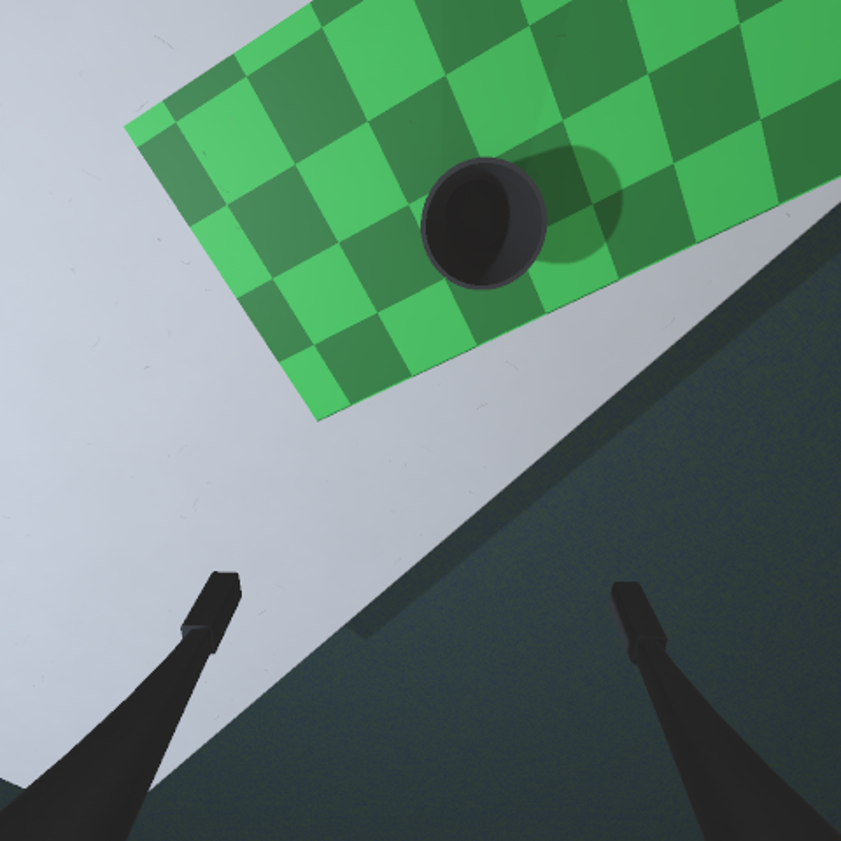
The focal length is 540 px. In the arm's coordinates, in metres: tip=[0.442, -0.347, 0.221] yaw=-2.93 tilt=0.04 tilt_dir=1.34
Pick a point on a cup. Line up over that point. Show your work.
Cup: pixel (484, 223)
Going straight down, the gripper lands at: (440, 304)
Offset right in the picture: about 0.031 m
Offset up in the picture: about 0.062 m
Picture right, in the arm's axes = (cos(yaw), sin(yaw)) = (cos(-2.93), sin(-2.93)) = (-0.978, -0.210)
Picture up, in the arm's axes = (-sin(yaw), cos(yaw)) = (0.210, -0.978)
Move = offset right * picture right + offset up * picture up = 0.031 * (-0.978, -0.210) + 0.062 * (0.210, -0.978) = (-0.017, -0.067) m
Goal = tip + move = (0.442, -0.347) + (-0.017, -0.067) = (0.425, -0.414) m
Distance to move = sqrt((-0.017)^2 + (-0.067)^2) = 0.069 m
Already lined up (within 0.02 m)? 0.069 >= 0.02, so no
